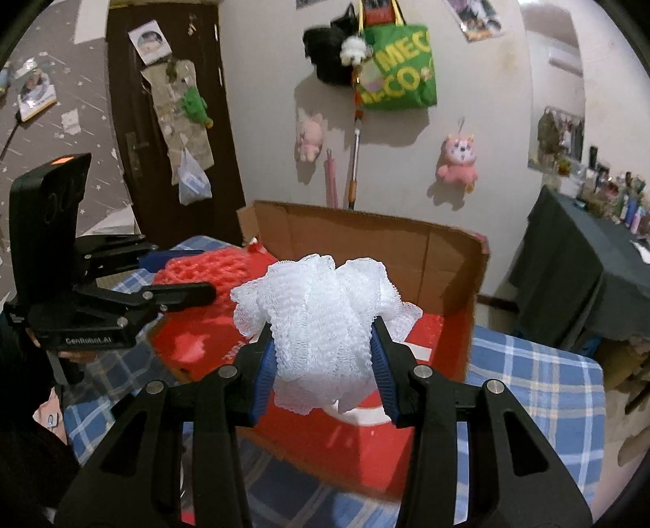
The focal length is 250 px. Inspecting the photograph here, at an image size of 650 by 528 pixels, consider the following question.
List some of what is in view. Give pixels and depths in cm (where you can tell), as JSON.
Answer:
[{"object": "pink foam net", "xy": [203, 270]}, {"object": "red box floor", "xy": [358, 443], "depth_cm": 20.2}, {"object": "white puff", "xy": [321, 309], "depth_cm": 10.0}]

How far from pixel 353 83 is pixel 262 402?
1092mm

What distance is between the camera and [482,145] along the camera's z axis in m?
0.85

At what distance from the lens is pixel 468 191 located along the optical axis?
95.1 cm

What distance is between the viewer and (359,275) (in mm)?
117

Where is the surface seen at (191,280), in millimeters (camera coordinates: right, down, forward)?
(-92, 15, 160)

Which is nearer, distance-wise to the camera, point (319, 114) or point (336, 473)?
point (336, 473)

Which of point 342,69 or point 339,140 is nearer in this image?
point 342,69

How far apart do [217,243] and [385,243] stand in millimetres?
440

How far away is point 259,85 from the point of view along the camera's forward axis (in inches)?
47.68

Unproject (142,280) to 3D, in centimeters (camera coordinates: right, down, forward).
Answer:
(-42.6, 4.9, 48.1)

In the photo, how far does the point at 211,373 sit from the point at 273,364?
1.02 inches

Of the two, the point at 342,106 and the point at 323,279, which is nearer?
the point at 323,279

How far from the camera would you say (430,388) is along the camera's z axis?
6.5cm

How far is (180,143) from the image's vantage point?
1.16 meters

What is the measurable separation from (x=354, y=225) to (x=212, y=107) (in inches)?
60.92

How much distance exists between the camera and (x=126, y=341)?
0.10 metres

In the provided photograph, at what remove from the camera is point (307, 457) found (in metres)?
0.19
